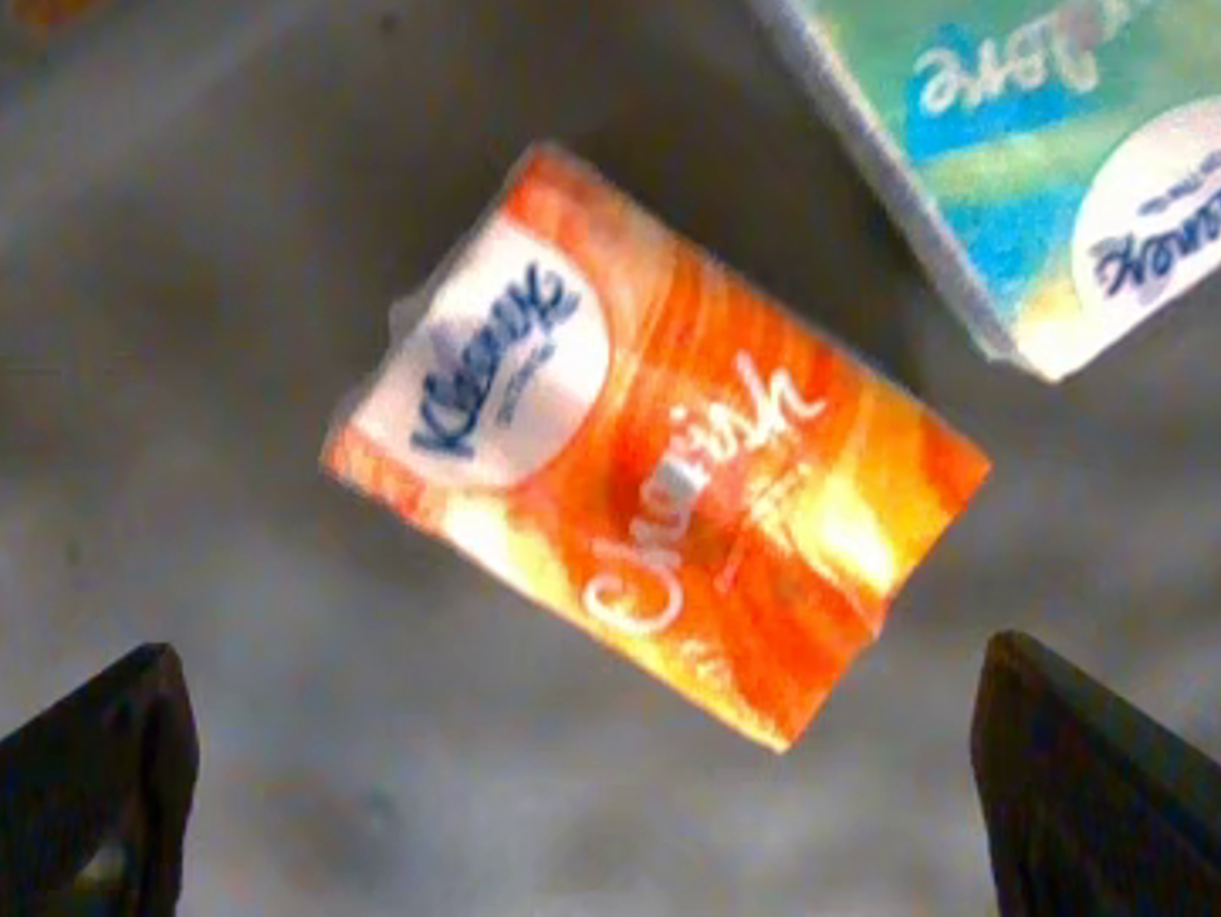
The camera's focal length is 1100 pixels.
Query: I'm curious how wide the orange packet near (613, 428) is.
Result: about 4.7 centimetres
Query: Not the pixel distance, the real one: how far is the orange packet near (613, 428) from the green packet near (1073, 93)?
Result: about 7.3 centimetres
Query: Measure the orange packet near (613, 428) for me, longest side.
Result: about 7.2 centimetres
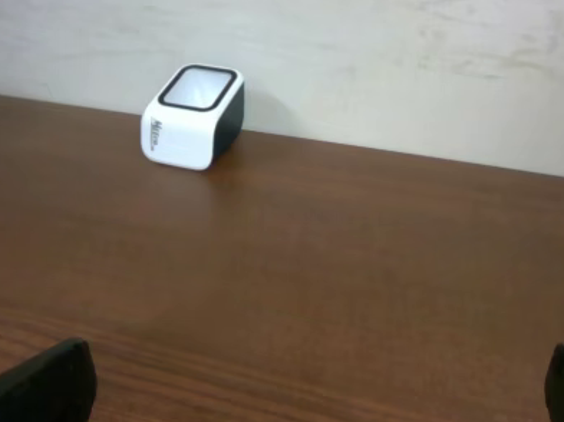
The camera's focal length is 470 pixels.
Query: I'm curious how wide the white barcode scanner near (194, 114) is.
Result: about 11.9 centimetres
